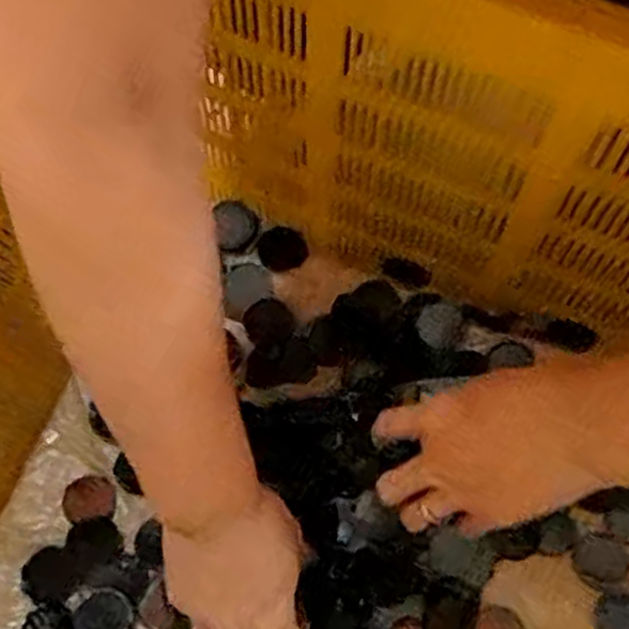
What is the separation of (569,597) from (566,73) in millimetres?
330

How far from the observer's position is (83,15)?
246mm

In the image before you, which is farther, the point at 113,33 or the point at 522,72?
the point at 522,72

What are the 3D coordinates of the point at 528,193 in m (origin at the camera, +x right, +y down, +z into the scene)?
(0.114, -0.065, 0.422)

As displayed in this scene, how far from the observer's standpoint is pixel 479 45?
357 mm

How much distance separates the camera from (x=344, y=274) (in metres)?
0.56

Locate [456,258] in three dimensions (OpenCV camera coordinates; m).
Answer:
(0.092, -0.036, 0.514)

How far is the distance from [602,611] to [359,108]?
13.62 inches

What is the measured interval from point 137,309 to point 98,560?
27.6cm

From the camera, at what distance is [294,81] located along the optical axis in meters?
0.43

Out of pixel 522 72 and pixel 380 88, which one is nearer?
pixel 522 72

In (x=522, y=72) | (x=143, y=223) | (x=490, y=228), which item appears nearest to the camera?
(x=143, y=223)

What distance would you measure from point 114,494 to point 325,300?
0.19 meters

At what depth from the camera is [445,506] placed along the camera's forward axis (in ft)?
1.35

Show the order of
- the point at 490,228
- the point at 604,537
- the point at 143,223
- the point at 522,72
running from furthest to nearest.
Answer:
the point at 604,537, the point at 490,228, the point at 522,72, the point at 143,223

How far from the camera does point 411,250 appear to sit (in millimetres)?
532

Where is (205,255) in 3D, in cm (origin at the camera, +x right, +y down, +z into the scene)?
(-4.5, -2.4, 33.1)

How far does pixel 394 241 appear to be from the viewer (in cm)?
53.0

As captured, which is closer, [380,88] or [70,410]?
[380,88]

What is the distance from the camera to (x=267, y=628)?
43.0cm

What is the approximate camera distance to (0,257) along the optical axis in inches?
18.76

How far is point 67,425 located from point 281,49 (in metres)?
0.30

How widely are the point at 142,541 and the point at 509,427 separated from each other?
277 mm
